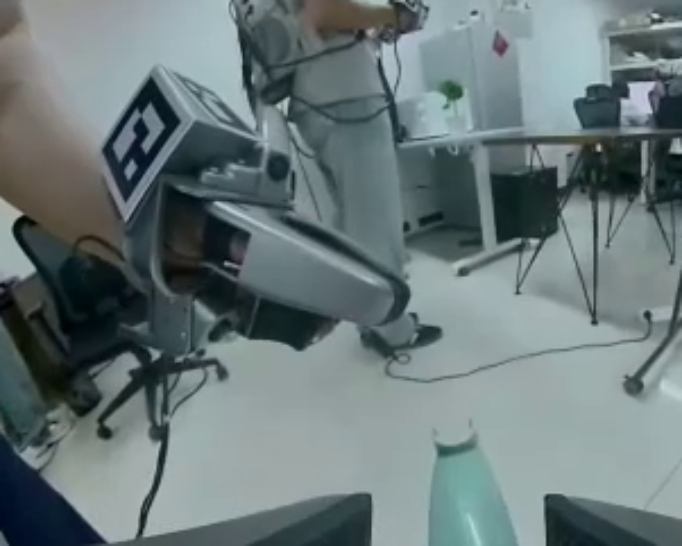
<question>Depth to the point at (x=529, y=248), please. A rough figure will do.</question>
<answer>It's about 2.2m away.</answer>
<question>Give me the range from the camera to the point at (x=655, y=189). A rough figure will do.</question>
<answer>Roughly 2.7m from the viewpoint.</answer>
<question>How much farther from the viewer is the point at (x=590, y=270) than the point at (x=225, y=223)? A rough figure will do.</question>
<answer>Something like 1.5m.</answer>
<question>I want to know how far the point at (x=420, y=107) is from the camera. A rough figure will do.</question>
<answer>About 2.1m from the camera.</answer>
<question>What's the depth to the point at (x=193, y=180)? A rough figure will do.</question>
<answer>Maybe 0.2m.</answer>
